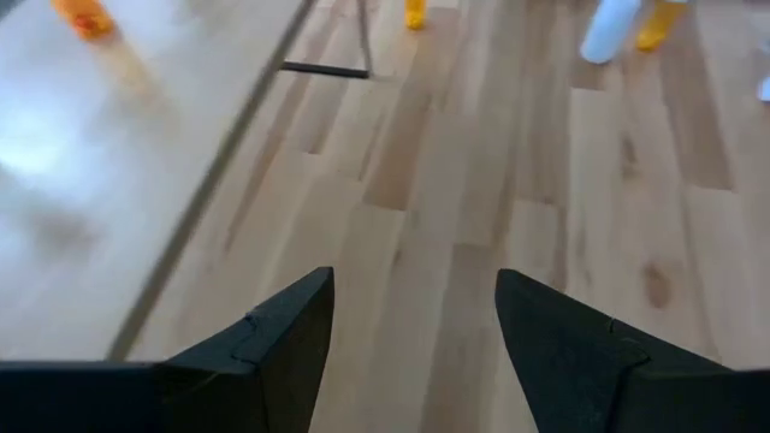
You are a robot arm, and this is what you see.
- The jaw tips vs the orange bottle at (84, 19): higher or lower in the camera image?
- Lower.
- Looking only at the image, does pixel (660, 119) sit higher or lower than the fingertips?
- Higher.
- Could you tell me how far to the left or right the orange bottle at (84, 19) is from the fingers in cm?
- Left 19.2 cm.
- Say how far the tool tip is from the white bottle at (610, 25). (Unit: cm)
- 38.5 cm.
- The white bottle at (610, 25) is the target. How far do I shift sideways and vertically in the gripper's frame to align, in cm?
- Right 20.1 cm, up 10.4 cm.
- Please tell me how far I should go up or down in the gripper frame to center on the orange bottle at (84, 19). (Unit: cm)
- Up 8.9 cm.
